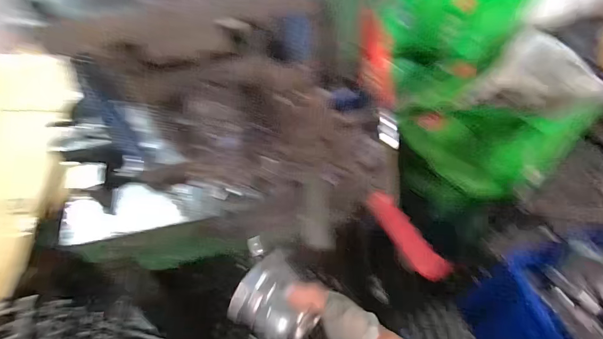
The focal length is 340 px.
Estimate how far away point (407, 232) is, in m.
0.338
